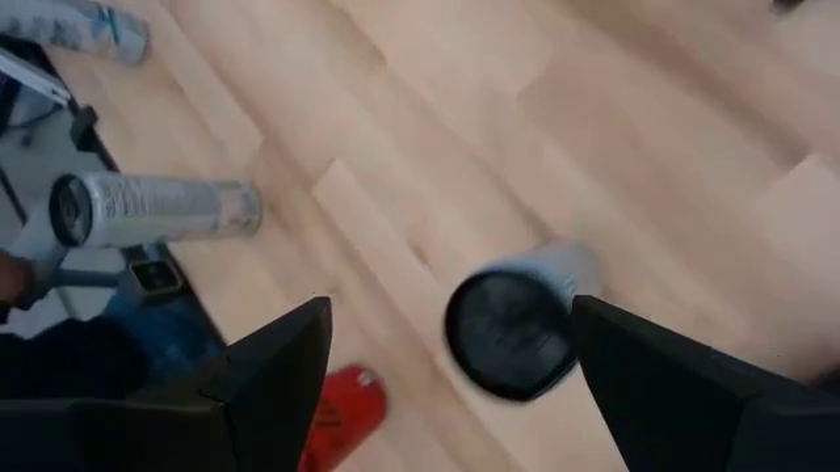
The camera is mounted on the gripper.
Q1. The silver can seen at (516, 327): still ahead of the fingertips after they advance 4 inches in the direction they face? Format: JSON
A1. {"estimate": false}

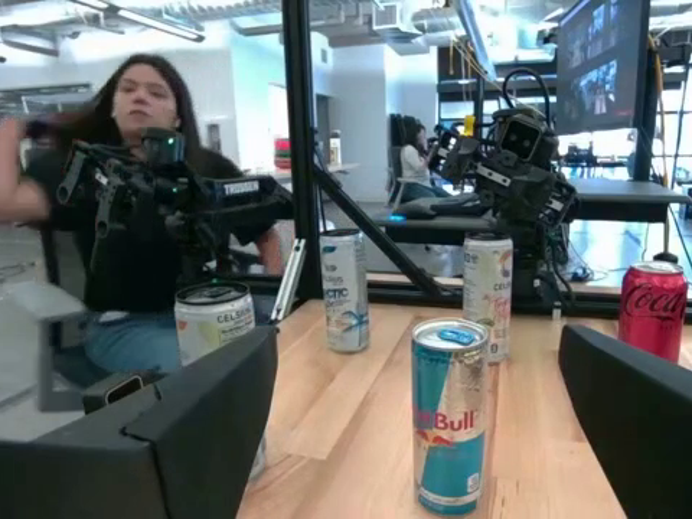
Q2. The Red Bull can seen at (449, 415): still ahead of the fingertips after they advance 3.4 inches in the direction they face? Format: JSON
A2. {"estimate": true}

